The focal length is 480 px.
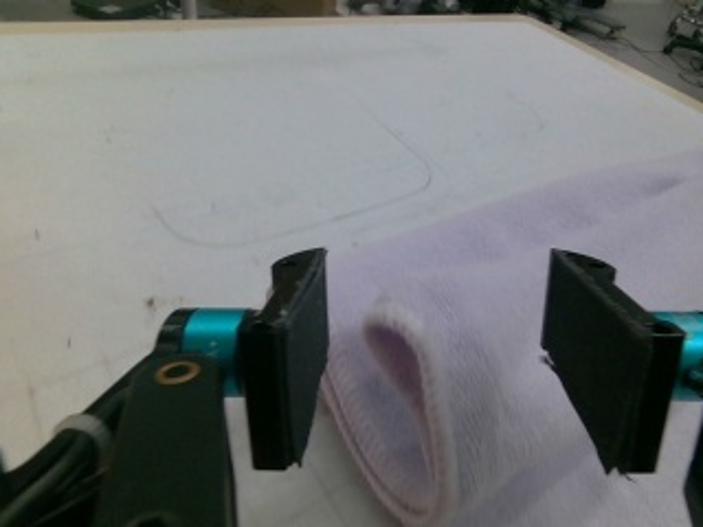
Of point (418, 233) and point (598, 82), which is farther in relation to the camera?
point (598, 82)

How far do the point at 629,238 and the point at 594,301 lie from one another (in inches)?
5.63

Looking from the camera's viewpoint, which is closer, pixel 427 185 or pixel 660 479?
pixel 660 479

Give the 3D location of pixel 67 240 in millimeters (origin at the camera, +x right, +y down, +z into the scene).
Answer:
(-109, -9, 192)

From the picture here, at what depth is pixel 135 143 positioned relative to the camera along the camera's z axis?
0.246 meters

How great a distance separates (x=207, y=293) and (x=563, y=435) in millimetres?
130

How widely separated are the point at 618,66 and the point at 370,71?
0.999ft

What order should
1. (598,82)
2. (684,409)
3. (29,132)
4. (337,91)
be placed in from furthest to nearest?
(598,82), (337,91), (29,132), (684,409)

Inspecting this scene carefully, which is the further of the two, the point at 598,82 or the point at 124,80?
the point at 598,82

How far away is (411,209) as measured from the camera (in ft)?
0.786

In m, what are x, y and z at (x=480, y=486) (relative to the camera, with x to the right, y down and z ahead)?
(0.028, 0.049, 0.102)

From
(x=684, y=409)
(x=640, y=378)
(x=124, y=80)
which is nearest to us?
(x=640, y=378)

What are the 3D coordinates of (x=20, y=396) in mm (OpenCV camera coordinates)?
(-95, 39, 146)

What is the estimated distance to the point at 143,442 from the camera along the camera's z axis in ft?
0.178

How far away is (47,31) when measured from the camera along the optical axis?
31.9cm

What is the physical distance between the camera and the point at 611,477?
0.488 ft

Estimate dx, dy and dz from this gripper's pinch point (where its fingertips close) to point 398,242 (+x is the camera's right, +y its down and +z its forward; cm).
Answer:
(0.2, -1.7, 10.2)

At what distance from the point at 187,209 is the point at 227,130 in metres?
0.071

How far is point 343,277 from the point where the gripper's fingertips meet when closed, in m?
0.079

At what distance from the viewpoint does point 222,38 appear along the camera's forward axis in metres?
0.357

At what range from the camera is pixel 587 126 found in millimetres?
350

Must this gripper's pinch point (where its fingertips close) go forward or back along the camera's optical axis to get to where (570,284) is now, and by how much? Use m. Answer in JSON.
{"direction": "back", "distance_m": 0.028}

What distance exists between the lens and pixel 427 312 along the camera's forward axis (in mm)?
109

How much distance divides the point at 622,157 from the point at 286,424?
1.103ft

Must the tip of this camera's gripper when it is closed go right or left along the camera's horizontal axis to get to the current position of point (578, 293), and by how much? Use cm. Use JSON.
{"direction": "right", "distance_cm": 2.1}

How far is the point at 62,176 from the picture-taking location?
8.65 inches

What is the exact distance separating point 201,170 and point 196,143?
24 millimetres
